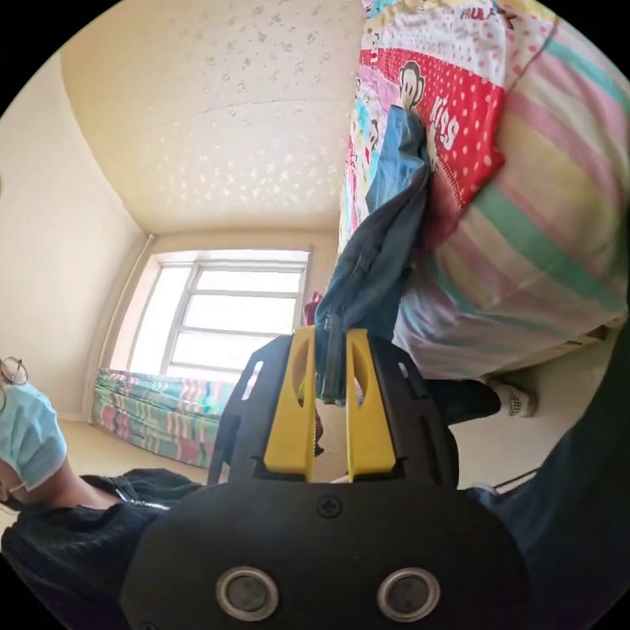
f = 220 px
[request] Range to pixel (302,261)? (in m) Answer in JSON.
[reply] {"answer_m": 2.14}
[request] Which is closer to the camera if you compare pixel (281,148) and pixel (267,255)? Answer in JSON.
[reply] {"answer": "pixel (281,148)"}
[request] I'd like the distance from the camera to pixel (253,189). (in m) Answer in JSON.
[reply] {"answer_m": 1.72}
